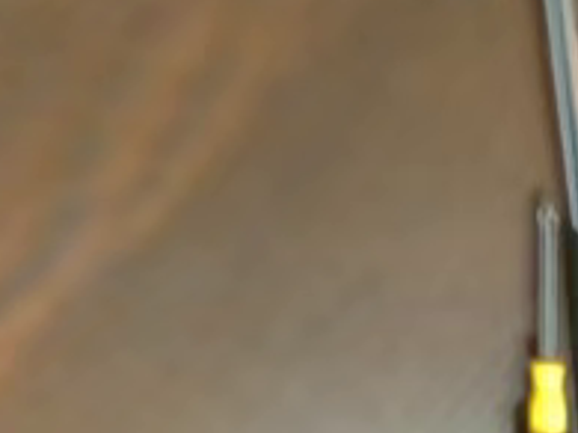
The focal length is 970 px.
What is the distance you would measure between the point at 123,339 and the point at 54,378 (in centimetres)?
2.6

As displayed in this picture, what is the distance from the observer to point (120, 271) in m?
0.31

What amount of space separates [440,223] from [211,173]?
7.3cm

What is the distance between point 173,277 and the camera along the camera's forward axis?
0.31 metres

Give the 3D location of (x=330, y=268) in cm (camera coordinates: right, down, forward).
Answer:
(1.4, 1.6, 30.4)

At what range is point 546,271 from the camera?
29.4 centimetres

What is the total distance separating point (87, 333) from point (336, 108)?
0.11m

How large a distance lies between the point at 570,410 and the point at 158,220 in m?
0.14

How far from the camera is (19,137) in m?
0.31

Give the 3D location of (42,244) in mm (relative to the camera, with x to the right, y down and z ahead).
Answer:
(-77, 9, 315)

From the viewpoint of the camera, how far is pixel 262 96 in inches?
11.93

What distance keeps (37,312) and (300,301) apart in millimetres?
85

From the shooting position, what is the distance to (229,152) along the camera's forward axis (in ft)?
1.00

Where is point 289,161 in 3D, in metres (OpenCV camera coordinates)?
(0.001, -0.017, 0.303)

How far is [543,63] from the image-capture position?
291 mm

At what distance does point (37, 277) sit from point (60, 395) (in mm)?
39

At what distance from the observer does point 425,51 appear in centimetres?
29.6

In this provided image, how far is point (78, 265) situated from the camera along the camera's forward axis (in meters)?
0.31
